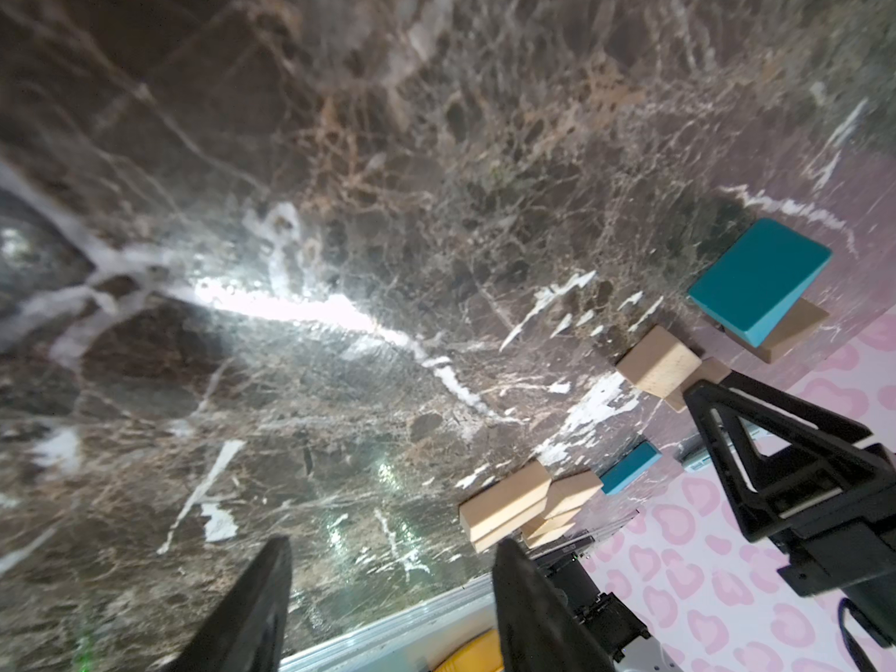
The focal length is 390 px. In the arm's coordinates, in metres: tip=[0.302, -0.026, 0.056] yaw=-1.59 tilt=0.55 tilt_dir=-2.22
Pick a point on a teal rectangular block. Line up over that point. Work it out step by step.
Teal rectangular block: pixel (747, 291)
Where the gripper would land: (328, 414)
Offset right in the image ≈ 0.187 m
Offset up in the image ≈ -0.004 m
Image right, in the arm's axes = (cos(yaw), sin(yaw)) = (cos(-1.59), sin(-1.59)) = (-0.019, -1.000)
Image up, in the arm's axes = (-sin(yaw), cos(yaw)) = (1.000, -0.019)
Move = offset right · image right + offset up · image up = 0.187 · (-0.019, -1.000) + (-0.004) · (1.000, -0.019) = (-0.008, -0.187) m
Target = tip + move = (0.302, -0.026) + (-0.008, -0.187) = (0.294, -0.213) m
Length of the move = √((-0.008)² + (-0.187)²) = 0.187 m
Lined up before moving (within 0.02 m)? 0.187 ≥ 0.02, so no
